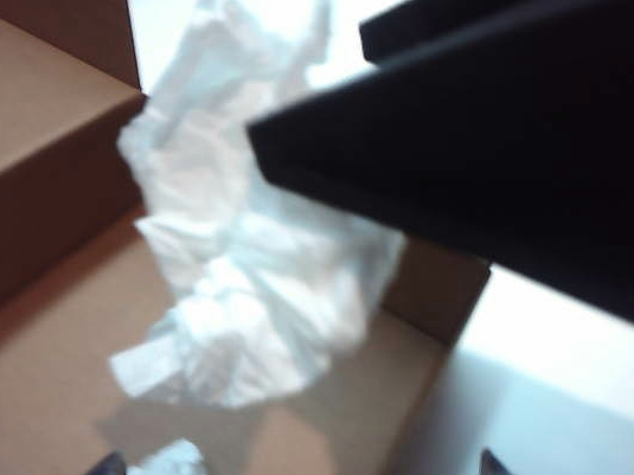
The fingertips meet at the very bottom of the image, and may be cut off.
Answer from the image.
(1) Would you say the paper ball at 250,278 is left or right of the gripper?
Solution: left
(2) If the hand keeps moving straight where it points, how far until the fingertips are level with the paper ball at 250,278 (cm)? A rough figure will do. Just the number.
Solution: 4
